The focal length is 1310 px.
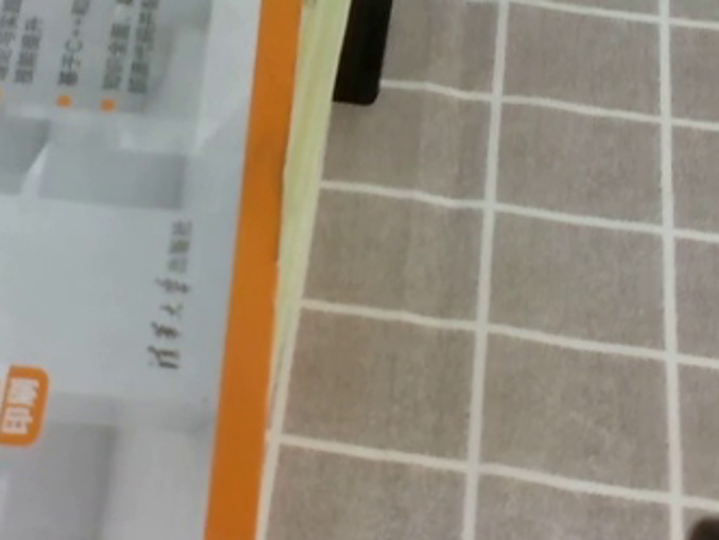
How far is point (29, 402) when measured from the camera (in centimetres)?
21.6

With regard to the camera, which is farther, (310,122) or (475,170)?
(475,170)

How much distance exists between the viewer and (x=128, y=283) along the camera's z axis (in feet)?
0.75

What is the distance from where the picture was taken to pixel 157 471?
21.2 centimetres

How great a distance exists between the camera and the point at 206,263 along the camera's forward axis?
23.3cm

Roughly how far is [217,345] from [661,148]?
0.20 metres

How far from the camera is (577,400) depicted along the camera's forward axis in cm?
33.6

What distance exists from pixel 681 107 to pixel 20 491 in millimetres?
249

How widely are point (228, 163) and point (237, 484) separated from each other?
6.3 centimetres

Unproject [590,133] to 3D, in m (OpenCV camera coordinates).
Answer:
(0.066, -0.039, 0.383)

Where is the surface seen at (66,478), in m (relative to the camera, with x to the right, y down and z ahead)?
(-0.047, 0.034, 0.210)

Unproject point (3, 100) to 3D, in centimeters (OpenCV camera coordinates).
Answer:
(-6.8, -3.2, 24.6)

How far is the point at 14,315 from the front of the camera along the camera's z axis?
0.22m

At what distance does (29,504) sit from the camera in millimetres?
207

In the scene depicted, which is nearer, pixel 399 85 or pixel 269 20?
pixel 269 20

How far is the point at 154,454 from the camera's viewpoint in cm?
21.4

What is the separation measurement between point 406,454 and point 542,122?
114 mm

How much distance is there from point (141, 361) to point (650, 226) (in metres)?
0.19

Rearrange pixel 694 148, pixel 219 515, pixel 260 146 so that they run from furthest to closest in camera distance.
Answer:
pixel 694 148, pixel 260 146, pixel 219 515

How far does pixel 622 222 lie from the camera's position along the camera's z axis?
0.37 metres

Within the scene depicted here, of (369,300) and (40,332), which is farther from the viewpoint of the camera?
(369,300)

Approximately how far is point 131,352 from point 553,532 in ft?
0.44

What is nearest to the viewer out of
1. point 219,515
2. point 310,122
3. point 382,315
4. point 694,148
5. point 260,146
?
point 219,515
